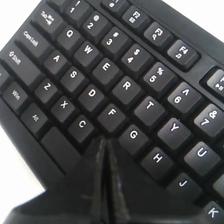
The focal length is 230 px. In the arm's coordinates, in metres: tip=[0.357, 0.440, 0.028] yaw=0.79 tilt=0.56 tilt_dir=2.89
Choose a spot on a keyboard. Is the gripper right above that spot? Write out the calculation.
Keyboard: at (94, 70)
Spot straight below the gripper: (115, 161)
Error right in the picture ≈ -0.015 m
Error up in the picture ≈ 0.058 m
Picture right, in the arm's axes = (cos(yaw), sin(yaw)) = (cos(0.79), sin(0.79)) = (0.704, 0.710)
Picture up, in the arm's axes = (-sin(yaw), cos(yaw)) = (-0.710, 0.704)
Move = error right · picture right + error up · picture up = -0.015 · (0.704, 0.710) + 0.058 · (-0.710, 0.704) = (-0.052, 0.030) m
Target = tip + move = (0.357, 0.440) + (-0.052, 0.030) = (0.305, 0.470) m
Length of the move = √((-0.052)² + 0.030²) = 0.060 m
Lined up (within 0.02 m)? 0.060 ≥ 0.02, so no
